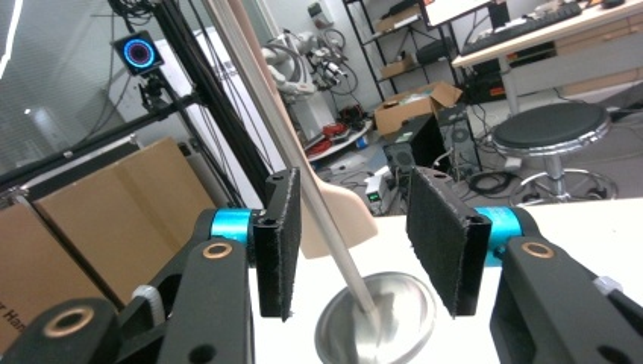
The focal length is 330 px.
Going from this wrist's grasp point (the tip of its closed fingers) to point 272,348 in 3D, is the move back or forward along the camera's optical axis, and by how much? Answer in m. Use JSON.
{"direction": "forward", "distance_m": 0.294}

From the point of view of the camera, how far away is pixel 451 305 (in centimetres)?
8.3

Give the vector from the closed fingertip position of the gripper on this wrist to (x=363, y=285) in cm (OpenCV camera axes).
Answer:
(3.7, 10.5, 24.6)

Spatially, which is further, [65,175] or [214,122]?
[65,175]

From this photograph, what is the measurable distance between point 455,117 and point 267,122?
1.652 meters

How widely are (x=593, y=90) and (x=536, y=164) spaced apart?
2.778ft

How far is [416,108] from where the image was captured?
2.662m

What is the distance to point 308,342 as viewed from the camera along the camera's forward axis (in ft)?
1.275

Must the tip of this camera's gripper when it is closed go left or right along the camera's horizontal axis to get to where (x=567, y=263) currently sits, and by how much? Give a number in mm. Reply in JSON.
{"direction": "right", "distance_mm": 38}

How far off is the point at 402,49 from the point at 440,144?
1720 millimetres

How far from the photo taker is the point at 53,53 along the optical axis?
7.922 feet

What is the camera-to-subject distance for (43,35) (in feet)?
7.815

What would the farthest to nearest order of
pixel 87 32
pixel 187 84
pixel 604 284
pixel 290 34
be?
pixel 290 34
pixel 87 32
pixel 187 84
pixel 604 284

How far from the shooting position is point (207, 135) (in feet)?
4.912

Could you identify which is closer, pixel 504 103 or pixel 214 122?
pixel 214 122

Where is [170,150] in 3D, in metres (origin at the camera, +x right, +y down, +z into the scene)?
(-0.963, -0.197, 2.095)

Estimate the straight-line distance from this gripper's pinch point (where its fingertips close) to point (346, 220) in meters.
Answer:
0.265

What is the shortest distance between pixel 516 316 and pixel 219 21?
0.916 feet

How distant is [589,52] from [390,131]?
147.6cm

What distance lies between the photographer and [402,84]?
10.971 feet

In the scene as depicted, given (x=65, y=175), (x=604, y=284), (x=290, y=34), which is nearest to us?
(x=604, y=284)

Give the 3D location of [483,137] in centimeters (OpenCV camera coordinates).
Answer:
(105.0, -28.9, 213.0)

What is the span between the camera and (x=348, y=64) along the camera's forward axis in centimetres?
348.1

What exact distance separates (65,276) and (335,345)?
5.965 ft

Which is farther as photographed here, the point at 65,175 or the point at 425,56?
the point at 425,56

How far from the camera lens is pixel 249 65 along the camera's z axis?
27.4cm

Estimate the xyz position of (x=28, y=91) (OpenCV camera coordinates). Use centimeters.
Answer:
(-205.3, -63.0, 228.6)
